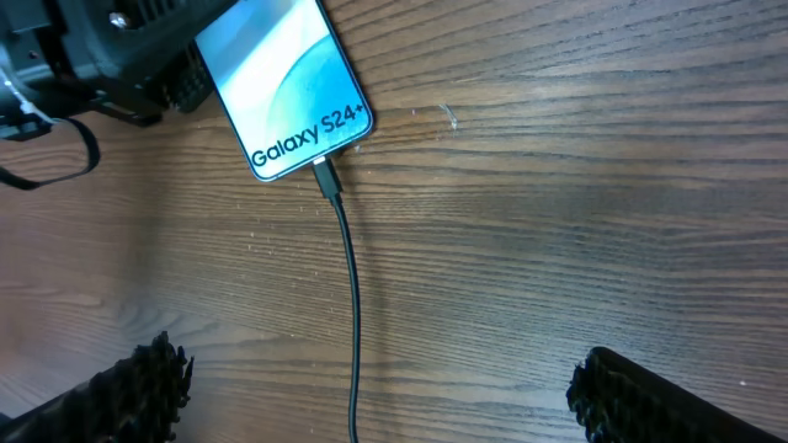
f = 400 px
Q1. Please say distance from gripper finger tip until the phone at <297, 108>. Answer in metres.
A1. The gap is 0.182 m.

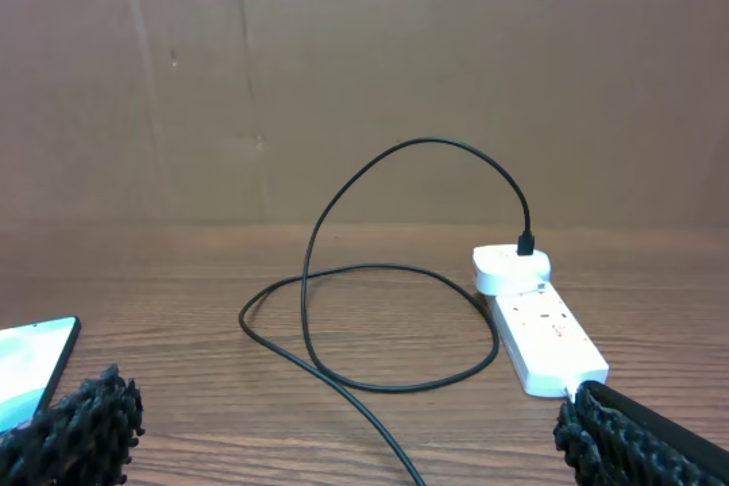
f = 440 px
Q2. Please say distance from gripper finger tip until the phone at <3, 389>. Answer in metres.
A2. The gap is 0.382 m.

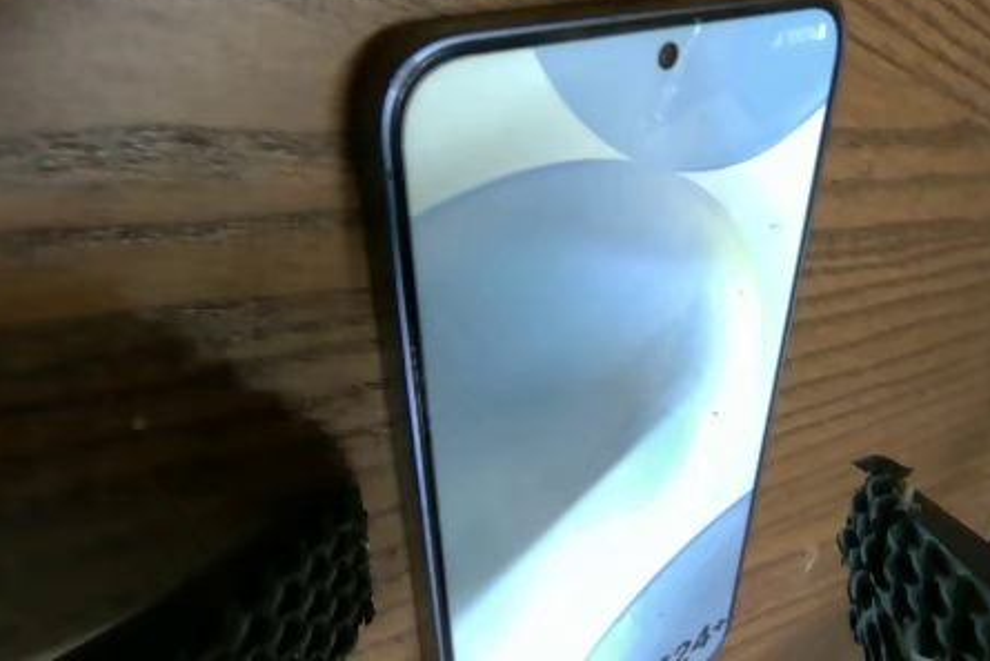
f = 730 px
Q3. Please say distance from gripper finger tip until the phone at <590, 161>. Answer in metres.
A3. The gap is 0.047 m.

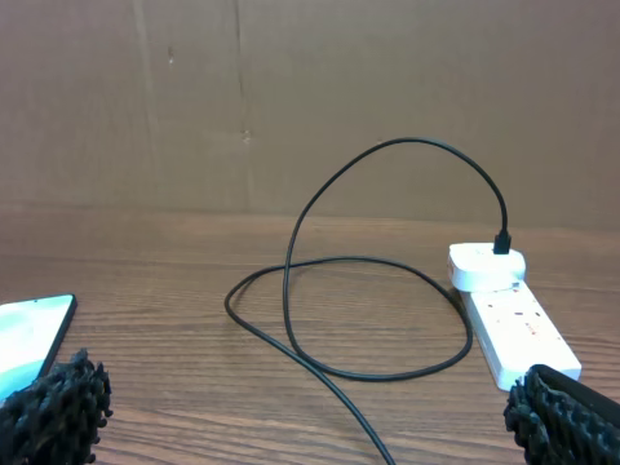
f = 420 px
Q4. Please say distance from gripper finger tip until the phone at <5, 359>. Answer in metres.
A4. The gap is 0.377 m.

